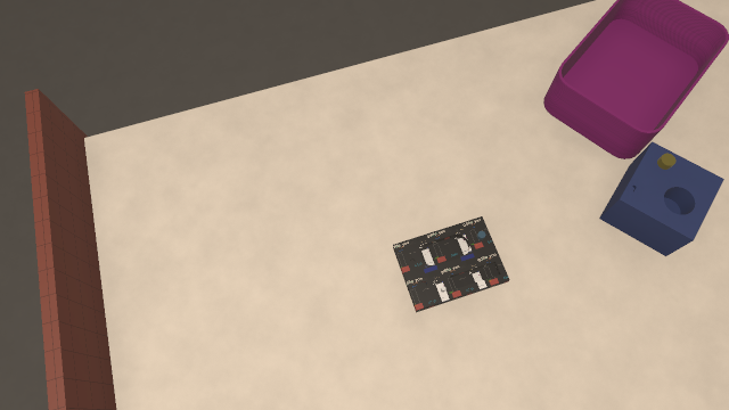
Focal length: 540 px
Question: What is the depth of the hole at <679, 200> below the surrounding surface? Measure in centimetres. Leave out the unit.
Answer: 4.0

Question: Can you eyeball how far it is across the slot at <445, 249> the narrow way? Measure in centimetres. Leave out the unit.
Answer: 3.7

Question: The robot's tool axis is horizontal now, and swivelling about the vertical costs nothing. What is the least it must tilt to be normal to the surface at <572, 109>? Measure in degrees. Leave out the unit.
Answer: 0

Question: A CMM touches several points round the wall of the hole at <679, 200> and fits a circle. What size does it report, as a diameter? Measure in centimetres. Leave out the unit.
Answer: 4.3

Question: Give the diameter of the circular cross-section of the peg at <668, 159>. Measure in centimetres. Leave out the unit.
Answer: 2.0

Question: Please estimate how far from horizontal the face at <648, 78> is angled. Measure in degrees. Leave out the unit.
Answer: 0

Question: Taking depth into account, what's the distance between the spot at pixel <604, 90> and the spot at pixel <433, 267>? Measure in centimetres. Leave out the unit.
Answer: 43.5

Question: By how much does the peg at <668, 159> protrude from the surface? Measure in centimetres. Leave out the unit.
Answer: 1.2

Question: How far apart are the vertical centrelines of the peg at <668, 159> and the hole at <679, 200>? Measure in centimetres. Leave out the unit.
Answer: 5.9

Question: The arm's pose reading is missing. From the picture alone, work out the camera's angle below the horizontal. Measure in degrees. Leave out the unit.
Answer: 68

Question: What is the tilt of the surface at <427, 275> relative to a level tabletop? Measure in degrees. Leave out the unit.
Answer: 1

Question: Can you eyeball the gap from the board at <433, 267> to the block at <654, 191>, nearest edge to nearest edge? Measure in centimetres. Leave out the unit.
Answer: 17.3

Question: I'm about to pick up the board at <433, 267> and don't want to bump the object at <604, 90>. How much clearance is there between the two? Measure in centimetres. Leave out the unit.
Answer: 22.6

